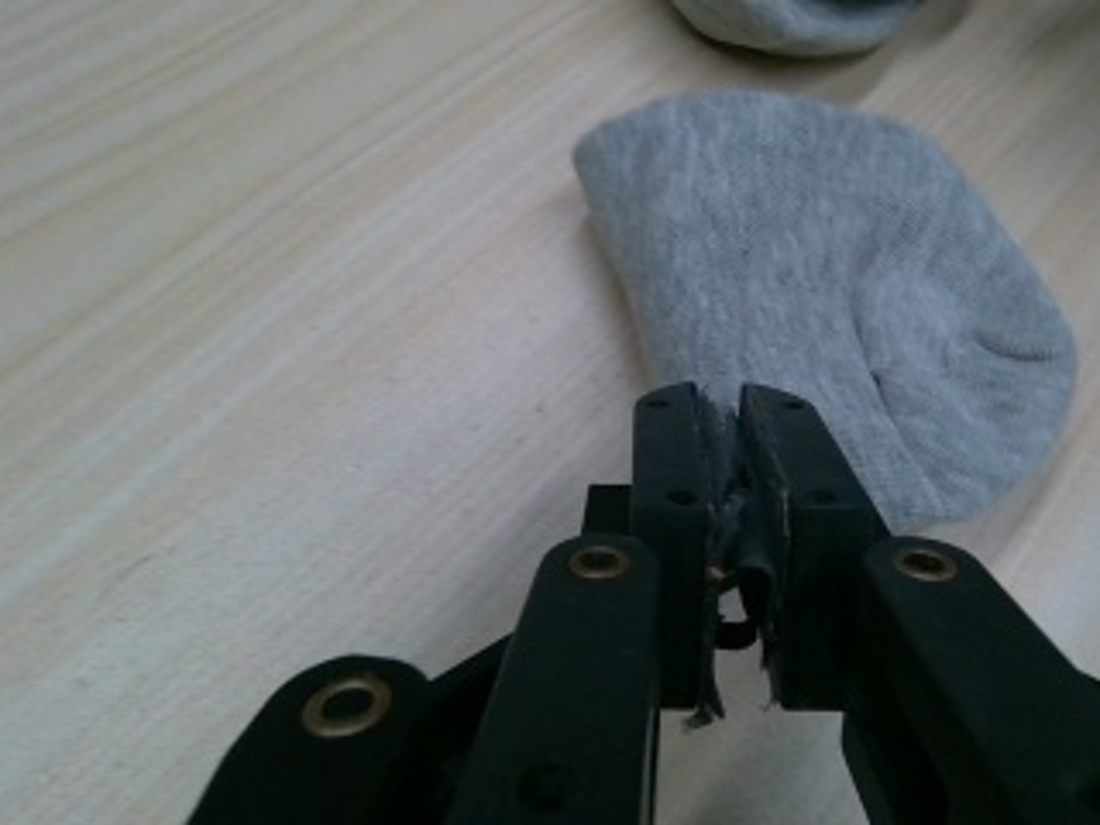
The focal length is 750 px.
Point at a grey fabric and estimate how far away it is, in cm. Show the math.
Position in the image: (830, 283)
Edges: (589, 135), (1060, 426)
Apparent size = sqrt((1060 - 589)^2 + (426 - 135)^2) = 554 px
True size: about 8.6 cm
Depth = focal length * true size / apparent size = 750 * 8.6 / 554 = 11.6 cm
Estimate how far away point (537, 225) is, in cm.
14.7
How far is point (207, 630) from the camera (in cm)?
10.8
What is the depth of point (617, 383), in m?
0.133
